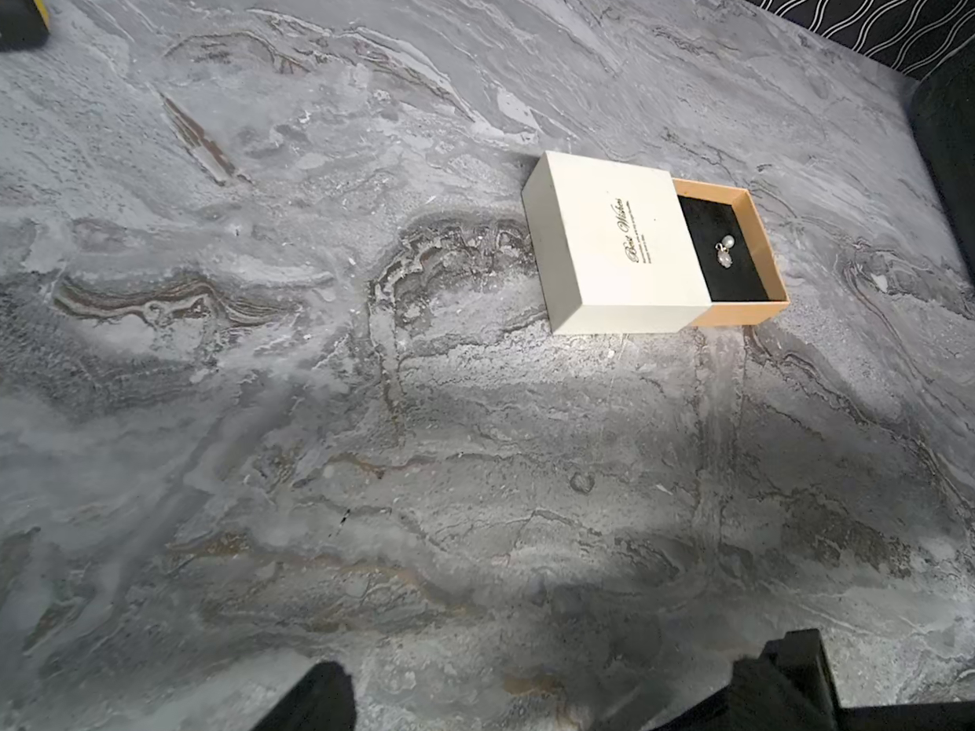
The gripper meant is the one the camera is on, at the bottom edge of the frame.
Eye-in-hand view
Question: The jewelry box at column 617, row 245, relative to the gripper: left side or right side?
Answer: Right, no doubt.

Question: What's the approach-axis offset to the jewelry box from the fingertips? (in centimeters)
Answer: Looks like 23.8cm.

Question: Operator here: in the gripper camera, should I jog up or down to aim at the jewelry box?
Answer: It's up.

